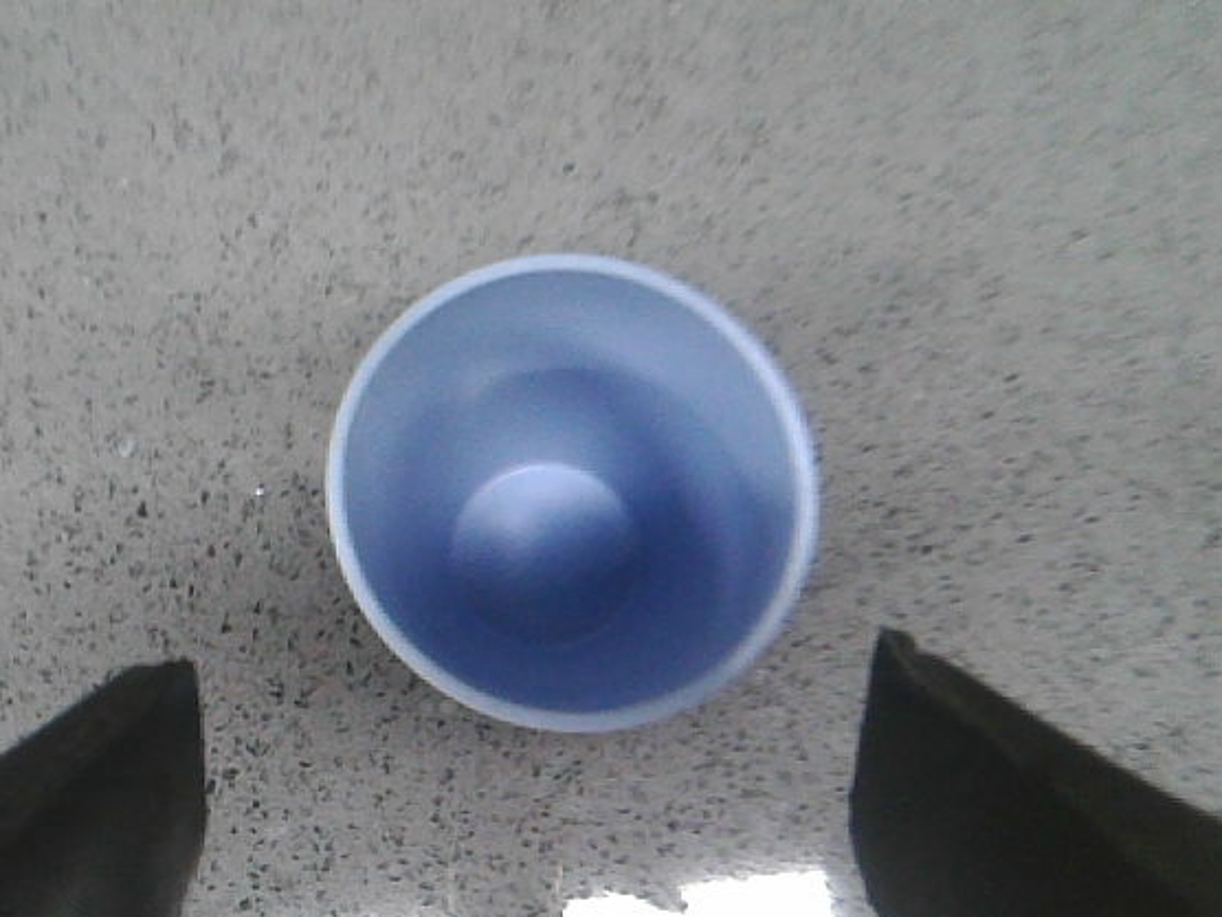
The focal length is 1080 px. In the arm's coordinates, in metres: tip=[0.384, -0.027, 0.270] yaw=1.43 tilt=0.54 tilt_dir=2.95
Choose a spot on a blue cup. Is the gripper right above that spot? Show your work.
Blue cup: pixel (574, 504)
Where the gripper would land: (485, 727)
Error right in the picture ≈ 0.020 m
Error up in the picture ≈ 0.056 m
Picture right, in the arm's axes = (cos(yaw), sin(yaw)) = (cos(1.43), sin(1.43)) = (0.140, 0.990)
Picture up, in the arm's axes = (-sin(yaw), cos(yaw)) = (-0.990, 0.140)
Move = error right × picture right + error up × picture up = 0.020 × (0.140, 0.990) + 0.056 × (-0.990, 0.140) = (-0.053, 0.028) m
Target = tip + move = (0.384, -0.027) + (-0.053, 0.028) = (0.331, 0.001) m
Length of the move = √((-0.053)² + 0.028²) = 0.060 m
Lined up (within 0.02 m)? 0.060 ≥ 0.02, so no
